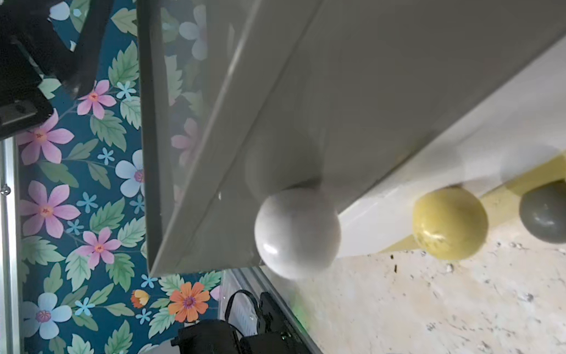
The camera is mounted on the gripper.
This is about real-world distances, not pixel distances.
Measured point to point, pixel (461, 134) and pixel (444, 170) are 3 cm apart.
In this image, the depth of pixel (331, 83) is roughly 7 cm.
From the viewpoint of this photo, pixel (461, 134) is 11 cm away.
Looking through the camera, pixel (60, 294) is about 67 cm away.
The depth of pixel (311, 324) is 46 cm.
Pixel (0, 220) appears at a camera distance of 56 cm.
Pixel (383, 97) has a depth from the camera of 8 cm.
